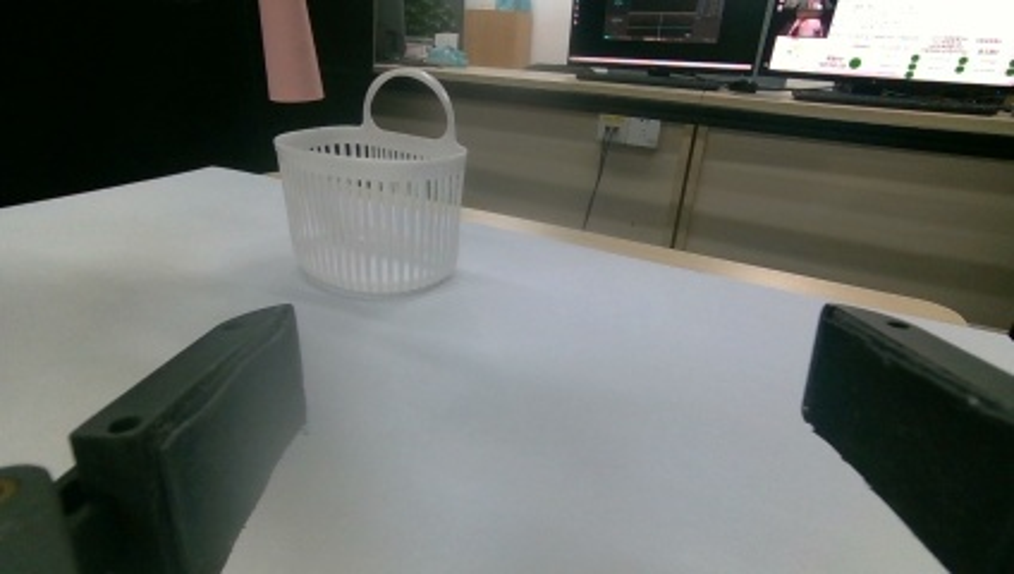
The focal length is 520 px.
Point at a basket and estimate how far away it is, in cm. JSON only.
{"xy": [371, 216], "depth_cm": 32.5}
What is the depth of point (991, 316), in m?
1.288
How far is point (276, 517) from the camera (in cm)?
19.1
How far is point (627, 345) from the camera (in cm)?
31.2
